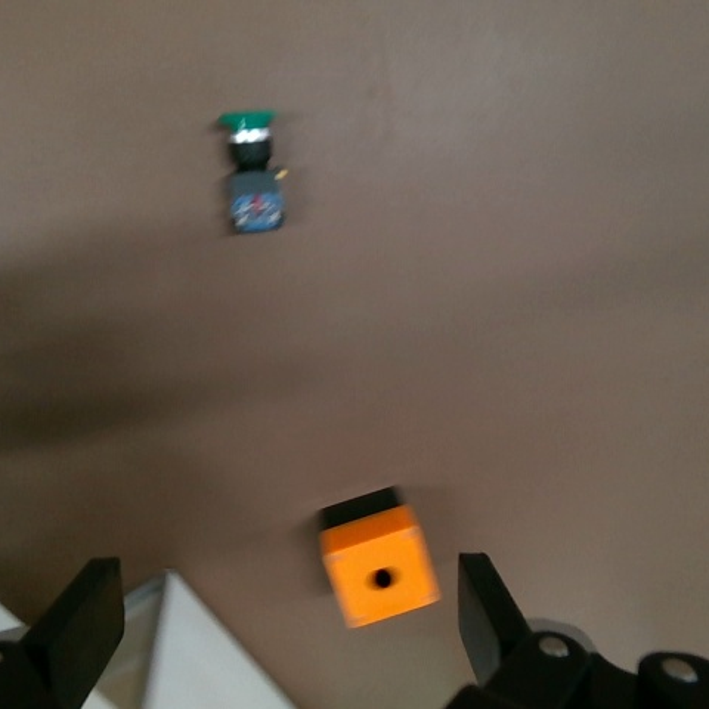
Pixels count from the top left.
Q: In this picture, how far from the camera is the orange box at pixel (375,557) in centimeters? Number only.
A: 44.8
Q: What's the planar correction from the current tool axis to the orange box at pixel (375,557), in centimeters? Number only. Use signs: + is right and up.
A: [5.1, -13.0]
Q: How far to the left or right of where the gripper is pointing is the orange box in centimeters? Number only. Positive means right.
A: 5.1
